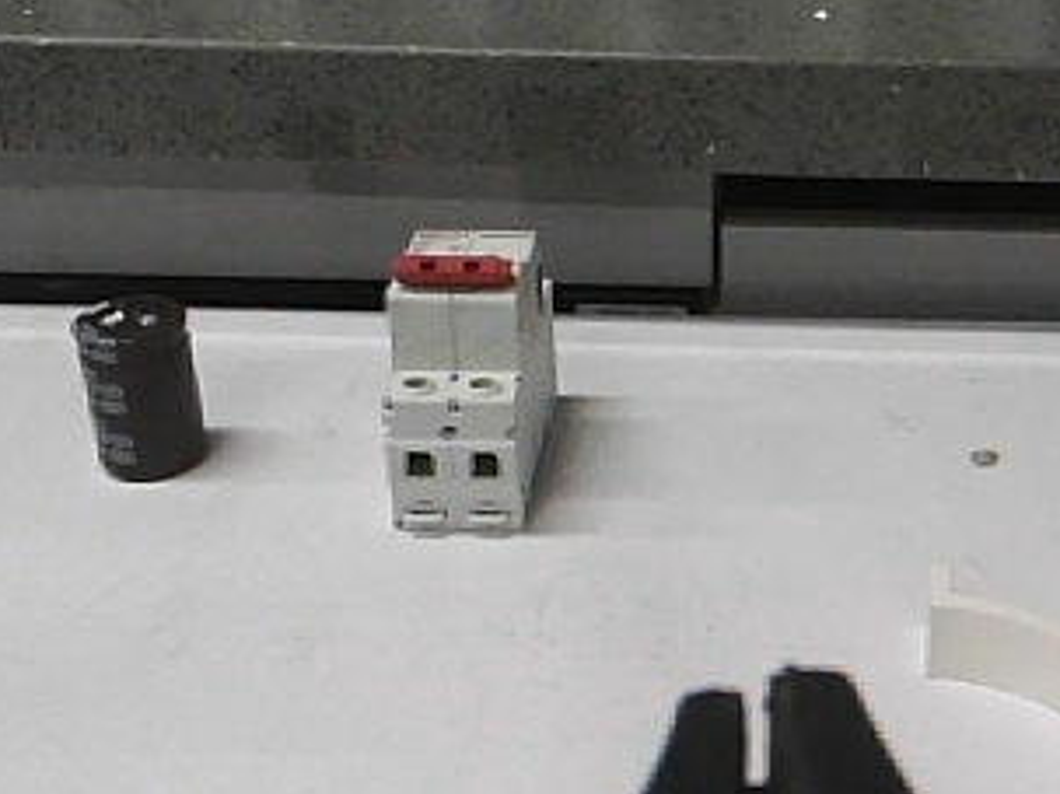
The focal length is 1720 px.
Query: If you listed the objects in the order a Hebrew reader scans a line, which comes last, the breaker or the black cylinder at column 138, row 358?
Result: The black cylinder
Query: Suppose the right side of the image were blacked out. Would the black cylinder at column 138, row 358 be hidden?
Result: No
